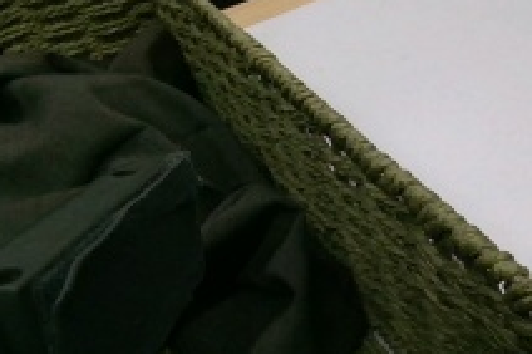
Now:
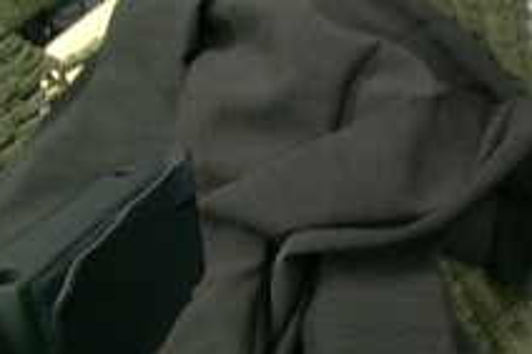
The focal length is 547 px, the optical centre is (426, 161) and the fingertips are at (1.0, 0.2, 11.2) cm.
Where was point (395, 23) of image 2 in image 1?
[178, 124]
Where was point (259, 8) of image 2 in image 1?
[43, 86]
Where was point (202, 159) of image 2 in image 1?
out of view
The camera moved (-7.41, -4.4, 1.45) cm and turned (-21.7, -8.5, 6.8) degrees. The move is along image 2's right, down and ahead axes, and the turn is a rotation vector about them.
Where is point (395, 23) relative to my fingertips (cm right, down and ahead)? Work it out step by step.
Match in image 1: (178, 124)
Lens distortion: small
Without the rotation = (178, 124) rotated by (21.7, 8.5, -6.8) degrees = (238, -64)
Parallax in x = 238 − 395 = -157 px
Pixels from centre = 238 − 426 = -188 px
Depth = (focal length × move right − pixels from centre × move ahead) / parallax = (547 × (-7.41) − (-188) × 1.45) / (-157) = (-4053.27 − (-272.6)) / (-157) = -3780.67 / (-157) = 24.1 cm
Right of the camera = (x − centre x) × depth / focal length = (395 − 426) × 24.1 / 547 = -1.4 cm
Down from the camera = (y − centre y) × depth / focal length = (23 − 161) × 24.1 / 547 = -6.1 cm
Offset = (right, down, depth) − fingertips = (-1.4, -6.1, 24.1) − (1.0, 0.2, 11.2) = (-2.4, -6.3, 12.9) cm
Between the fingers? no
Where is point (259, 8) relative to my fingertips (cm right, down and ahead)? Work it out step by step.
Match in image 1: (43, 86)
Lens distortion: small
Without the rotation = (43, 86) rotated by (21.7, 8.5, -6.8) degrees = (101, -84)
Parallax in x = 101 − 259 = -158 px
Pixels from centre = 101 − 426 = -325 px
Depth = (focal length × move right − pixels from centre × move ahead) / parallax = (547 × (-7.41) − (-325) × 1.45) / (-158) = (-4053.27 − (-471.25)) / (-158) = -3582.02 / (-158) = 22.7 cm
Right of the camera = (x − centre x) × depth / focal length = (259 − 426) × 22.7 / 547 = -6.9 cm
Down from the camera = (y − centre y) × depth / focal length = (8 − 161) × 22.7 / 547 = -6.3 cm
Offset = (right, down, depth) − fingertips = (-6.9, -6.3, 22.7) − (1.0, 0.2, 11.2) = (-7.9, -6.5, 11.5) cm
Between the fingers? no
